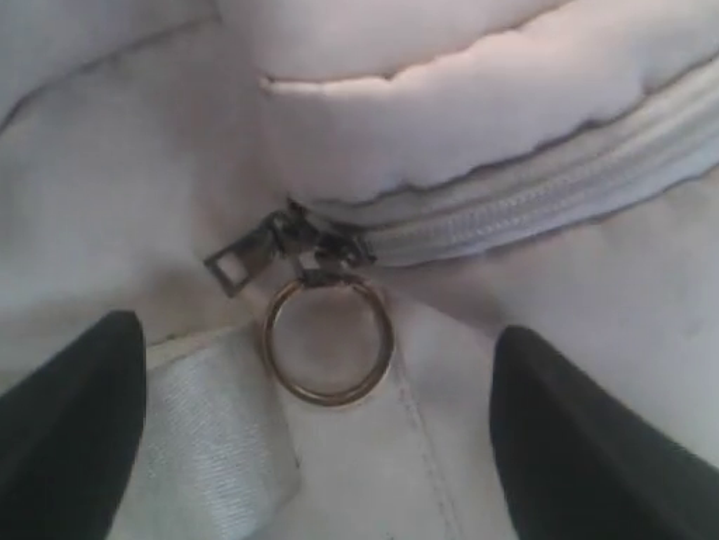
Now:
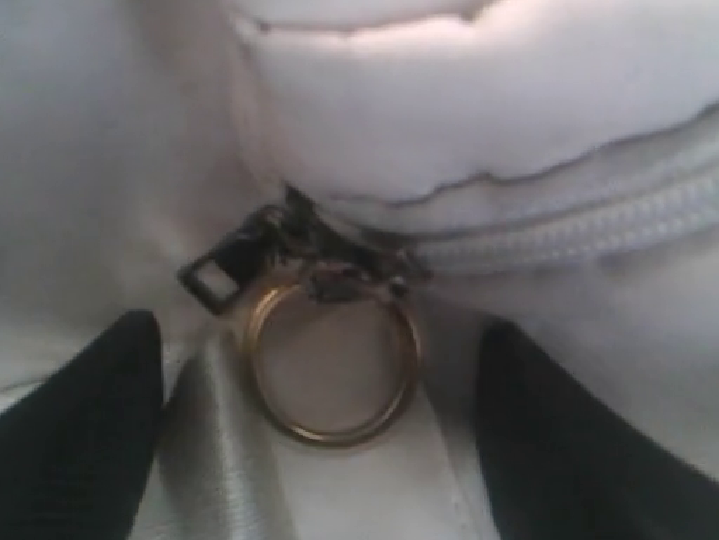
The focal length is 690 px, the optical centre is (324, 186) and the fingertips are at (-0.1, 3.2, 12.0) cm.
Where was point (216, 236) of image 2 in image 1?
[239, 234]
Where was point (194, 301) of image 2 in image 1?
[217, 285]
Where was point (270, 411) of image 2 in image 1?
[281, 376]
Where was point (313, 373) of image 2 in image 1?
[312, 343]
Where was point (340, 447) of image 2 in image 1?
[334, 406]
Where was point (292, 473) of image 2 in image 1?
[299, 425]
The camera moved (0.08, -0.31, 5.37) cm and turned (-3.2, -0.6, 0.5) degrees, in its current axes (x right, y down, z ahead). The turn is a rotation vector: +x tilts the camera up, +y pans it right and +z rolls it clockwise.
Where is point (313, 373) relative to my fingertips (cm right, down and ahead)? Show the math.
Match in image 1: (312, 343)
Lens distortion: small
Corrected for the turn = (312, 343) rotated by (3.2, 0.6, -0.5) degrees = (321, 303)
Disparity in y = 303 − 373 = -70 px
Pixels from centre = 303 − 186 = 117 px
Depth = (focal length × move down − pixels from centre × move ahead) / disparity = (690 × (-0.31) − 117 × 5.37) / (-70) = (-213.9 − 628.29) / (-70) = -842.19 / (-70) = 12.0 cm
Right of the camera = (x − centre x) × depth / focal length = (313 − 324) × 12.0 / 690 = -0.2 cm
Down from the camera = (y − centre y) × depth / focal length = (373 − 186) × 12.0 / 690 = 3.3 cm
From the fingertips = (right, down, depth) − fingertips = (-0.2, 3.3, 12.0) − (-0.1, 3.2, 12.0) = (-0.1, 0.1, 0.0) cm
Between the fingers? yes
